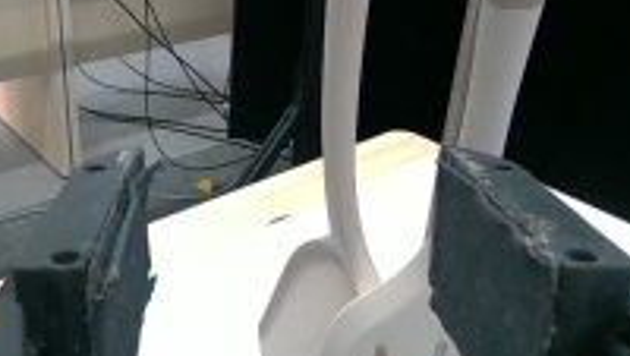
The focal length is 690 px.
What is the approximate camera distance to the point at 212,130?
2.095 meters

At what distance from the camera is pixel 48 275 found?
6.9cm

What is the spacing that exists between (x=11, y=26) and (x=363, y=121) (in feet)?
2.906

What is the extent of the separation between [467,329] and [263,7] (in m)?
1.567

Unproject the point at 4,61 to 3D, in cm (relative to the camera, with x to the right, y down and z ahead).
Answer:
(-74.6, -28.0, 155.9)

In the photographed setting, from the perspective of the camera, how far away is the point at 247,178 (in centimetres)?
165.3

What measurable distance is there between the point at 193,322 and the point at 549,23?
1085mm

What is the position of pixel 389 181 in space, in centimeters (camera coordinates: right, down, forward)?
(6.7, 0.2, 66.2)

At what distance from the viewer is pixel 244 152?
1.988m

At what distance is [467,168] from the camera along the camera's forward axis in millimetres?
104

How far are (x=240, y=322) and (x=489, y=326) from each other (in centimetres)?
39.9

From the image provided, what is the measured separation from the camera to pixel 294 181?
2.202 feet

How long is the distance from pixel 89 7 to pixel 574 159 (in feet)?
3.806

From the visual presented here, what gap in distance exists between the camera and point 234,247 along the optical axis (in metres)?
0.549

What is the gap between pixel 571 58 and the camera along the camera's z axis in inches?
52.33

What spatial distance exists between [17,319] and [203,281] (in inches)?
17.68

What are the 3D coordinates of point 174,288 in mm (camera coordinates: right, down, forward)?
(-104, 81, 499)

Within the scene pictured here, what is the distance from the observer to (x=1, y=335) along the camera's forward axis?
64 mm
